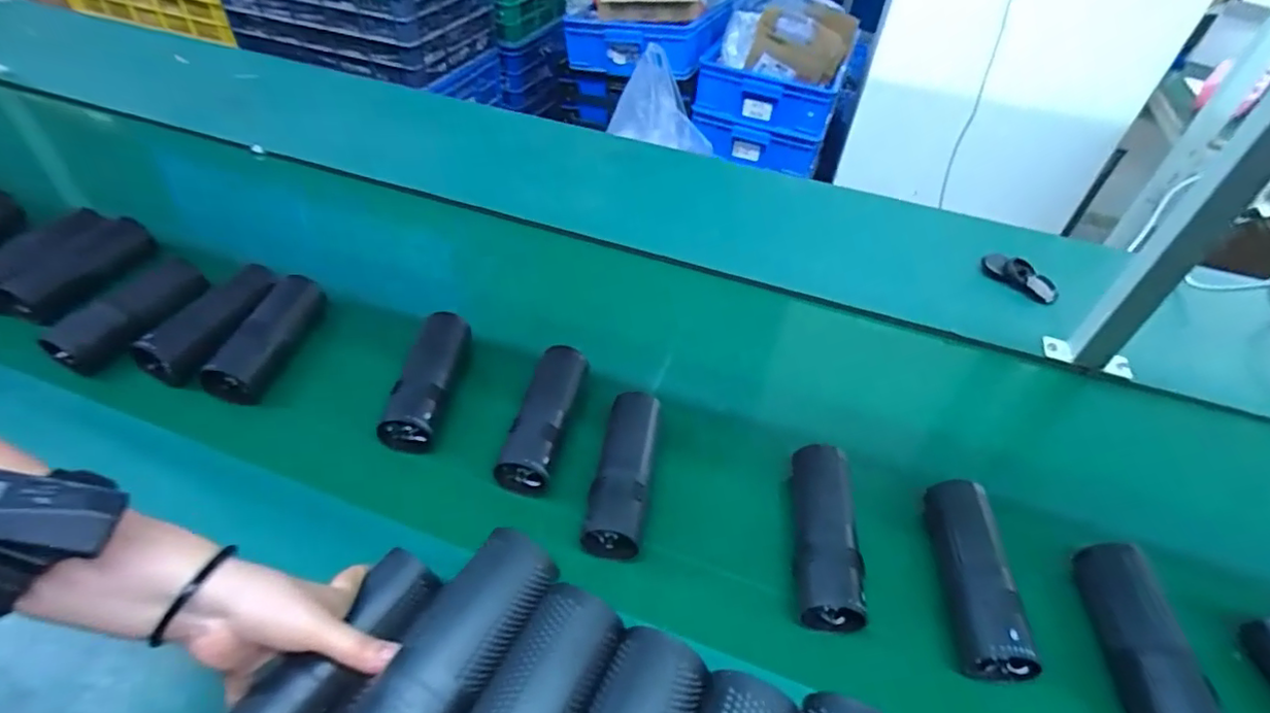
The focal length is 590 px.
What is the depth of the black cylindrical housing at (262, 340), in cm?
67.0
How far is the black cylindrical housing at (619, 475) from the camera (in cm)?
57.5
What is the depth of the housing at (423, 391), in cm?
64.3
